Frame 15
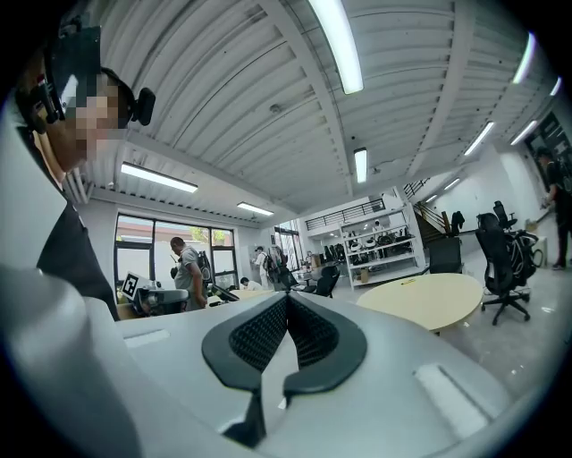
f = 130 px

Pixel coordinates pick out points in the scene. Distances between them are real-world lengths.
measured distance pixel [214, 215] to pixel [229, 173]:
6.8 ft
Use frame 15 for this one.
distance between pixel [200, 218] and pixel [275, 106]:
11.2 ft
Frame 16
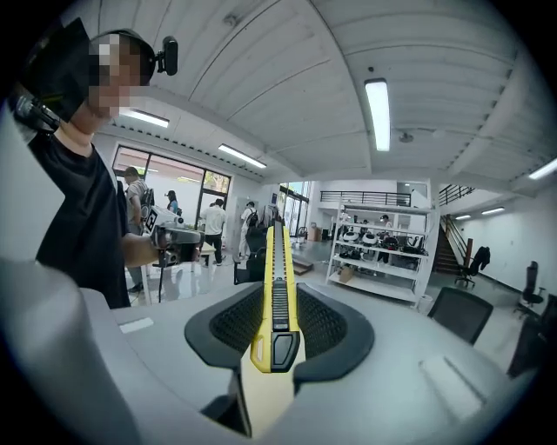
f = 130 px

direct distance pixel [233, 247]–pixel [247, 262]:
9.9 ft
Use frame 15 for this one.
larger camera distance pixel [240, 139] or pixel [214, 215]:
Pixel [214, 215]
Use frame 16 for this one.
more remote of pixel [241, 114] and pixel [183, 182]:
Pixel [183, 182]
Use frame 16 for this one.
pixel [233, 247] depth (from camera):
13.1 ft
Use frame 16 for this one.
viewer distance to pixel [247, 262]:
4.0 ft
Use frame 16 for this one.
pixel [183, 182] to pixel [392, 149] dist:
16.8 ft
